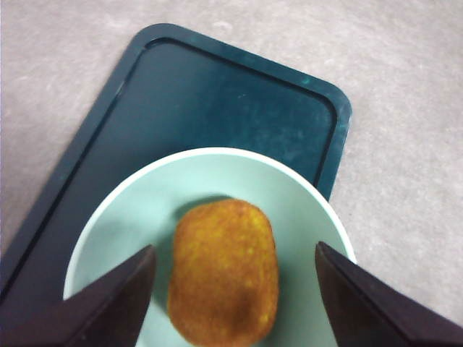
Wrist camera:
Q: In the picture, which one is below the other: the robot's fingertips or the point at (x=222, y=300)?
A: The point at (x=222, y=300).
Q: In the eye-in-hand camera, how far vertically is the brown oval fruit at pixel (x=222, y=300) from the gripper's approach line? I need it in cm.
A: 3 centimetres down.
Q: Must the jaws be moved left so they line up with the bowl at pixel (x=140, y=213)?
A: Yes.
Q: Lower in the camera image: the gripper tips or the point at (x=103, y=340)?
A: The point at (x=103, y=340).
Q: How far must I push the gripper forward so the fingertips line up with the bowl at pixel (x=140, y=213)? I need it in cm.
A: About 4 centimetres.
